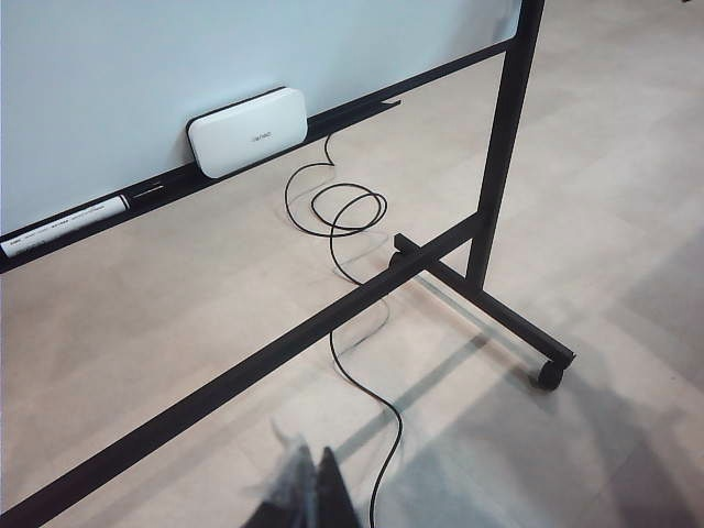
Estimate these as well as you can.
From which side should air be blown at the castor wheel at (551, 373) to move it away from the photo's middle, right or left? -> left
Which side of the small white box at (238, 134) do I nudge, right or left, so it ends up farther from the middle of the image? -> right
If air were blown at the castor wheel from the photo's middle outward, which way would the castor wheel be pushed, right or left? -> right
